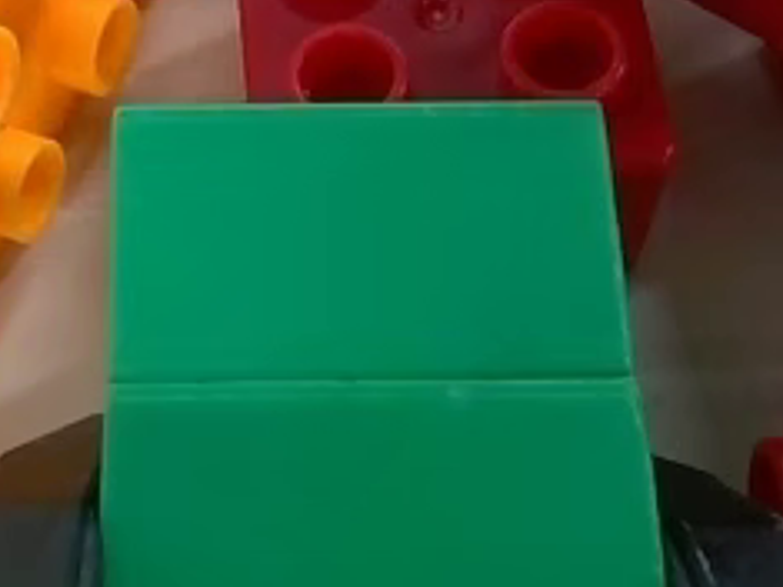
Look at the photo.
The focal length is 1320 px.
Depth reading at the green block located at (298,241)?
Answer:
0.086 m.
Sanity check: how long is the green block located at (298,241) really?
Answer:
0.033 m.
